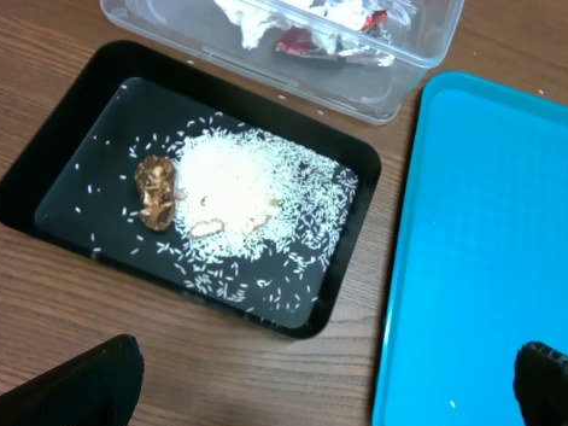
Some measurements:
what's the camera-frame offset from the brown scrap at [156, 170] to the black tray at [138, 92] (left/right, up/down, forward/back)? Left by 0.038 m; up by 0.080 m; forward by 0.044 m
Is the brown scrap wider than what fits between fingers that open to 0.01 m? Yes
